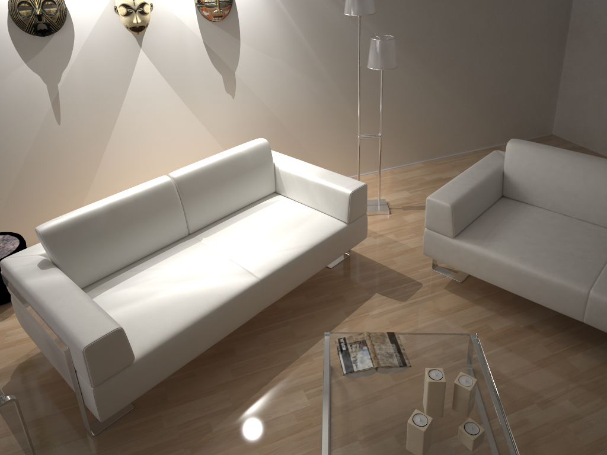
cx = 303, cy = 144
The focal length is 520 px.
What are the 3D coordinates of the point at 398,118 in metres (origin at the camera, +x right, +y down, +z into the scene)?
(0.81, -0.23, 4.44)

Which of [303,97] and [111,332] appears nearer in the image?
[111,332]

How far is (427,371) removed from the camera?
6.41ft

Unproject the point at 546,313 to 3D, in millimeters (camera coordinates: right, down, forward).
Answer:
(1330, 925, 2836)

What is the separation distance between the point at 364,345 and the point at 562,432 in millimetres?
885

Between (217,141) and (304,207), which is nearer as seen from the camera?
(304,207)

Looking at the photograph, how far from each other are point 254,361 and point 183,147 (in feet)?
5.68

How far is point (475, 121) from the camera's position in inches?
188

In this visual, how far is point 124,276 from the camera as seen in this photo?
2621 mm

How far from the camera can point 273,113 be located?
3986 millimetres

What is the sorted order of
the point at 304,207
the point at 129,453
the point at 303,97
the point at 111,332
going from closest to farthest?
the point at 111,332 → the point at 129,453 → the point at 304,207 → the point at 303,97

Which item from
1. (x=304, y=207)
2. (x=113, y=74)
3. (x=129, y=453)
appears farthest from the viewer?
(x=113, y=74)

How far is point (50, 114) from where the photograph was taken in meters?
3.39

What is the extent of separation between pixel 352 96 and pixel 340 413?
2626 mm

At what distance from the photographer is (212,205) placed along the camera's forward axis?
3050 millimetres

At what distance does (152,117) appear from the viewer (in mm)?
3646

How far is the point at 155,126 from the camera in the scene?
12.1ft

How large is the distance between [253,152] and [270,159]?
0.14 meters

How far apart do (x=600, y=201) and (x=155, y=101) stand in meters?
2.84

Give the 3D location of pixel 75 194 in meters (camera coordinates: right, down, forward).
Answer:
(-1.59, 0.35, 3.63)

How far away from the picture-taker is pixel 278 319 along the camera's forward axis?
9.41ft

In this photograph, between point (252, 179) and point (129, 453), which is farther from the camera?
point (252, 179)

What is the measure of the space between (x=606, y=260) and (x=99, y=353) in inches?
94.0
